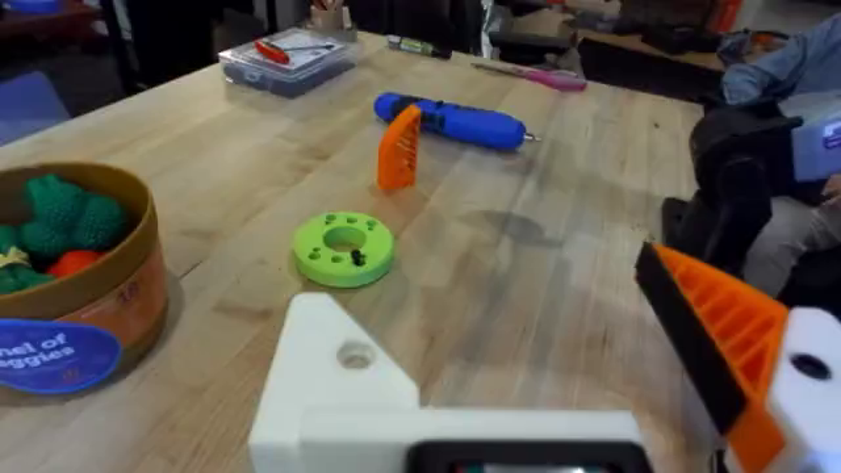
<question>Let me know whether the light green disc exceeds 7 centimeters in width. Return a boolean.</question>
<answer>True</answer>
